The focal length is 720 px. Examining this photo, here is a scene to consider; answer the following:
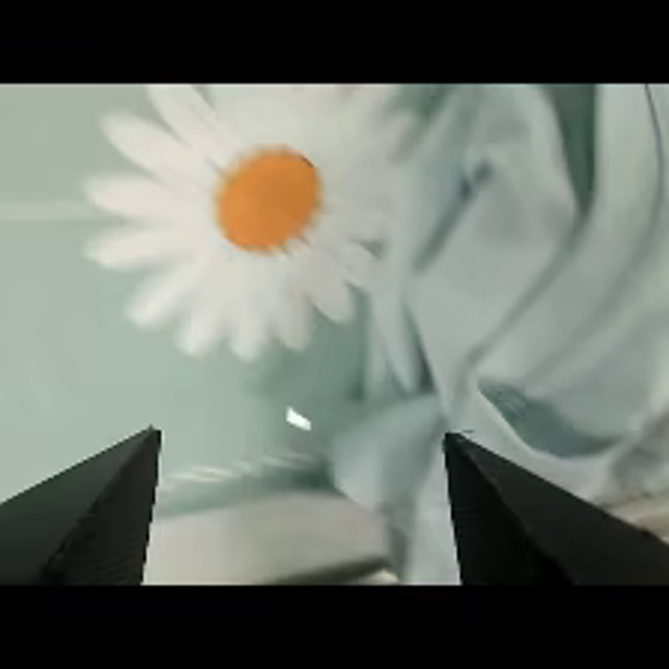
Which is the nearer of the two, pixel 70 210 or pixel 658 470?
pixel 70 210

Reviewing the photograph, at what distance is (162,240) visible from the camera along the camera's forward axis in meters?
0.247

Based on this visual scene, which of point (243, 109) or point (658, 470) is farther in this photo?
point (658, 470)

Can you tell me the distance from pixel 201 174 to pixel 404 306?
0.335 feet

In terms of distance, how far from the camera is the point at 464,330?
1.033ft

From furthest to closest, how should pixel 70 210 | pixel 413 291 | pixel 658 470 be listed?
pixel 658 470, pixel 413 291, pixel 70 210

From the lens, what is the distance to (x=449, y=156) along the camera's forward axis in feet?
0.907

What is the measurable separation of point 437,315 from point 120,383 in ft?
0.437

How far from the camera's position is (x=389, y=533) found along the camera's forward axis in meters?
0.349

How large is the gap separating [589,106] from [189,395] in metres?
0.198

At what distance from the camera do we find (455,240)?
29.3cm

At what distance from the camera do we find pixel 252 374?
0.919 feet

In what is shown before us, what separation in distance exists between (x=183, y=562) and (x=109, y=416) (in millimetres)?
81

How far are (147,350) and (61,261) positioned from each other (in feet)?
0.146

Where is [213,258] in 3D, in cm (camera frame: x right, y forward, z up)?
(-3.5, 25.7, 3.1)

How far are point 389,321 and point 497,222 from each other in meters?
0.060

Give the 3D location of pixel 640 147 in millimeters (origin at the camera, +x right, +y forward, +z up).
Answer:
(141, 309, 85)

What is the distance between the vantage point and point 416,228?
11.16 inches

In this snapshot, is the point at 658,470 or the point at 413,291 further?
the point at 658,470

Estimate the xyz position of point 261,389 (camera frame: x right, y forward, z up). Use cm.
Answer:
(-2.0, 28.5, -1.7)

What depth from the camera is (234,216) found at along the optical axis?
251mm

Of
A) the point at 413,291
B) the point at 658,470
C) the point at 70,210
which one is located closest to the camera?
the point at 70,210

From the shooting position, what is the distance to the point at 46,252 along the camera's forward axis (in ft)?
0.760
